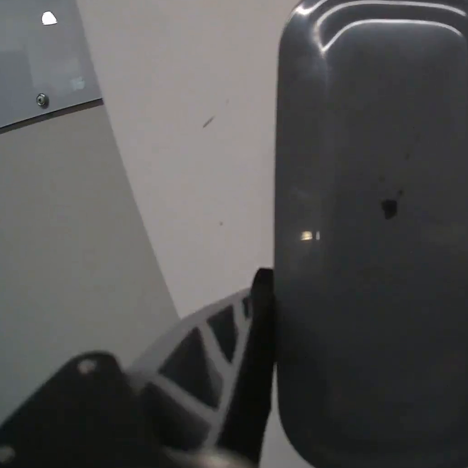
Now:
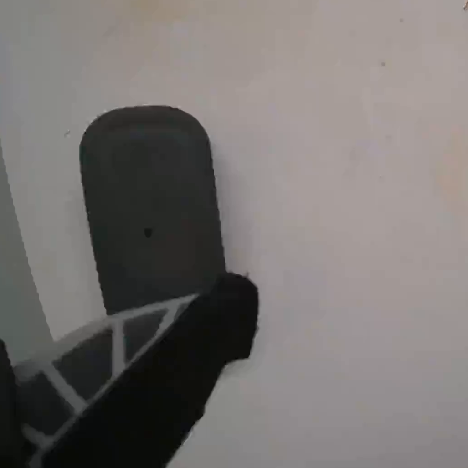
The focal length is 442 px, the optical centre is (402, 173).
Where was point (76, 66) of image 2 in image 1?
[211, 12]
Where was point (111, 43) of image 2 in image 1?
out of view
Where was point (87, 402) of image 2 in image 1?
on the gripper
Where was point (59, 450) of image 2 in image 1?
on the gripper
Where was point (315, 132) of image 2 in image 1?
out of view
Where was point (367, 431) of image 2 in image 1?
out of view
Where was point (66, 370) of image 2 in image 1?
on the gripper
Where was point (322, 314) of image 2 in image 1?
out of view
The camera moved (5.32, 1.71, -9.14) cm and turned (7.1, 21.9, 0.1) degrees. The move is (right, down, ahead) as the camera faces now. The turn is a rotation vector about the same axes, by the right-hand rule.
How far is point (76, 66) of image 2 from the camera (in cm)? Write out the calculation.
In image 1: (211, 12)
Lens distortion: too large to triangulate
Depth by eye ≈ 19.6 cm
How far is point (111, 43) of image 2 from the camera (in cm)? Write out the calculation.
In image 1: out of view, so can't triangulate
Depth by eye ≈ 20.1 cm
